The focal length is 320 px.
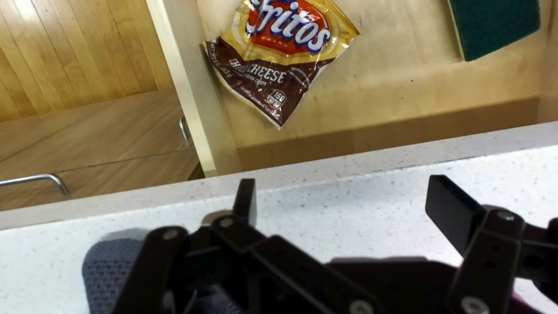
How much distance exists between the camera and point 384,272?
9.3 centimetres

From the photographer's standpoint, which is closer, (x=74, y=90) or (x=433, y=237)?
(x=433, y=237)

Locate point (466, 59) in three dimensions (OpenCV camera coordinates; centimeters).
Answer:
(18.1, -9.6, 31.4)

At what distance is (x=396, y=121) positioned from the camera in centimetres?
35.2

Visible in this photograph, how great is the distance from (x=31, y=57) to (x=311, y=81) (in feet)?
3.850

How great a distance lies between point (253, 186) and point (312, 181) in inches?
3.37

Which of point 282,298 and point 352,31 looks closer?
point 282,298

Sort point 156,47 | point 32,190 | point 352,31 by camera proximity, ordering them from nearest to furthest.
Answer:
point 352,31, point 32,190, point 156,47

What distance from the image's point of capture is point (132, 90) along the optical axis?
1.083m

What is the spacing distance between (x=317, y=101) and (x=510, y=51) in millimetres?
196

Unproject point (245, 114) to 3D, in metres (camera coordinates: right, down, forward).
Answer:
(-0.040, -0.047, 0.356)

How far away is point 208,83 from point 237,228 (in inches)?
8.82

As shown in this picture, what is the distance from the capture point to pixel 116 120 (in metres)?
0.707

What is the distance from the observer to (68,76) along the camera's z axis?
3.548ft

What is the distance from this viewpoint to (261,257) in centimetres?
9.0

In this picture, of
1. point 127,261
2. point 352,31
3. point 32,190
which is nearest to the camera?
point 127,261

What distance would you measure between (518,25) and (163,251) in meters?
0.358

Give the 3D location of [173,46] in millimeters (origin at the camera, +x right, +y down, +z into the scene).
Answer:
(-87, -90, 258)

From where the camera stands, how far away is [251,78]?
1.053 feet

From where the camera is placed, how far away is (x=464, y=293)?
0.074 m

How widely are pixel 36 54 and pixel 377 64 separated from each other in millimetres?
1198

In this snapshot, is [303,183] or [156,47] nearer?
[303,183]

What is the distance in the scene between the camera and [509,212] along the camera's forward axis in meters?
0.118
